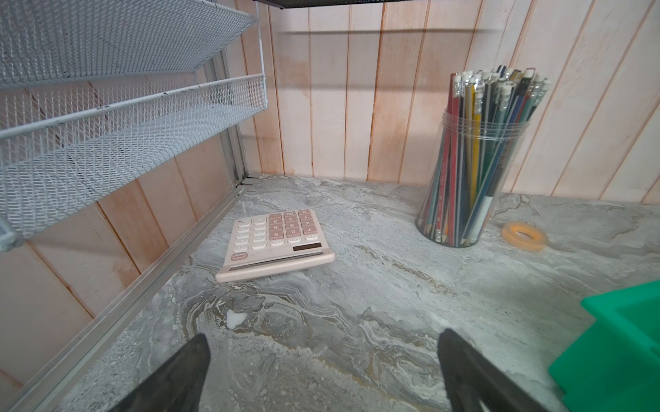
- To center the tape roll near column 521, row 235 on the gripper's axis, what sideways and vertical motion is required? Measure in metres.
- Right 0.269 m, then down 0.081 m.
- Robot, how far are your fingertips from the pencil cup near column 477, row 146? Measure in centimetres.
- Approximately 25.0 cm.
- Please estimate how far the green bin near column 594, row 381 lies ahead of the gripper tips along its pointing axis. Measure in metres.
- Approximately 0.026 m.
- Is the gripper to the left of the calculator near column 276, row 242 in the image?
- No.
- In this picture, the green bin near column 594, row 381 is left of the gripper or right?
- Right.
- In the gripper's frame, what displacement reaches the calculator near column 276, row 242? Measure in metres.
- Left 0.059 m, then down 0.078 m, then forward 0.184 m.
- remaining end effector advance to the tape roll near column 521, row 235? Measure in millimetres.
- Approximately 200 mm.
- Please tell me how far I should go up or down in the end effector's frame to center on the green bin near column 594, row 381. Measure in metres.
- Down 0.076 m.
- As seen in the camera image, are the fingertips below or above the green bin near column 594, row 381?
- Above.
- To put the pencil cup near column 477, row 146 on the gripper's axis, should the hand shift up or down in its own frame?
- Up.
